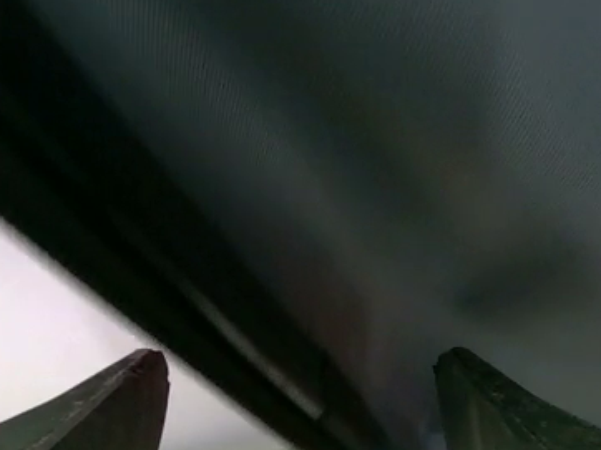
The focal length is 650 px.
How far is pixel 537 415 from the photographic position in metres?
0.098

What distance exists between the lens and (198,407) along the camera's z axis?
37.9 centimetres

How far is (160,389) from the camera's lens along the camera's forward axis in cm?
15.4

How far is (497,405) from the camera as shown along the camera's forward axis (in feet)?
0.342
